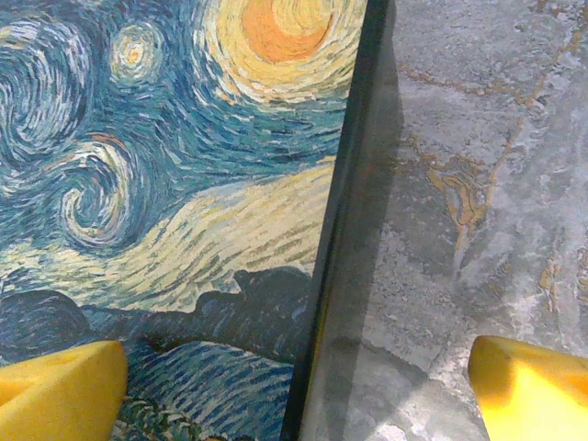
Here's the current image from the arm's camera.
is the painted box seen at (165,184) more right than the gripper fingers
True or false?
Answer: False
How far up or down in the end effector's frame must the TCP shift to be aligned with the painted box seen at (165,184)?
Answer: Up by 3.9 centimetres
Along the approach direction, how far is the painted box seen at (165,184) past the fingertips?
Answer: About 2.4 centimetres
